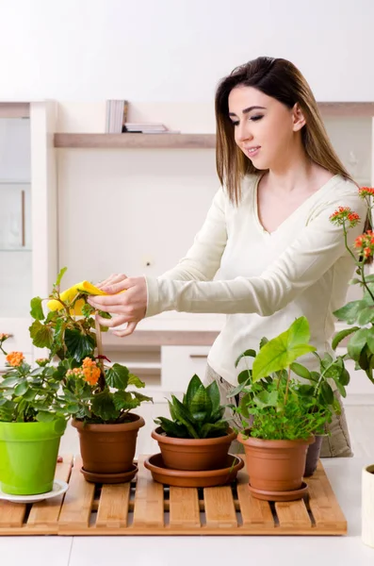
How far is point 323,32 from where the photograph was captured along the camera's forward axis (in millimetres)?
4801

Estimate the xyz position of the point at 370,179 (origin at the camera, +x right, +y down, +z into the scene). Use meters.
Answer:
(1.05, -0.59, 4.64)

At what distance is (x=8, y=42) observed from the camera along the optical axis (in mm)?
4906

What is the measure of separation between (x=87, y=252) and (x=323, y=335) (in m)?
3.15

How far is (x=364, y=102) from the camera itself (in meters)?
4.52

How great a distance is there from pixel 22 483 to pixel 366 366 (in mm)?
582

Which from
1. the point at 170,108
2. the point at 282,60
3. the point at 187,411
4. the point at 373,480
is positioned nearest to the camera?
the point at 373,480

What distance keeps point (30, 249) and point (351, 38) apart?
2266mm

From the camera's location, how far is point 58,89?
489cm

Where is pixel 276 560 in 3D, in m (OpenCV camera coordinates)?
(0.13, 0.39, 1.14)

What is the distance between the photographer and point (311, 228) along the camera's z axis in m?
1.78

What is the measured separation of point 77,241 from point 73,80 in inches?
38.3

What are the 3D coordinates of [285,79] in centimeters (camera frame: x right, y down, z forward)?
(23, -46, 185)

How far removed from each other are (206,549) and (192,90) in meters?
3.98

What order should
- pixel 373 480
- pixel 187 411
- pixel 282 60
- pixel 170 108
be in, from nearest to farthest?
pixel 373 480
pixel 187 411
pixel 282 60
pixel 170 108

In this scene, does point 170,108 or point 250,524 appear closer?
point 250,524

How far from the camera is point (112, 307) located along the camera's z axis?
1.47 metres

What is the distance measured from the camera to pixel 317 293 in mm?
1875

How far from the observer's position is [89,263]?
4.89 m

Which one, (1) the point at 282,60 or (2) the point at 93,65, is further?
(2) the point at 93,65

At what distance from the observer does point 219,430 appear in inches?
57.2

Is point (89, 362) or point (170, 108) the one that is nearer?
point (89, 362)

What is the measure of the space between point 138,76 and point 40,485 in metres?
3.88
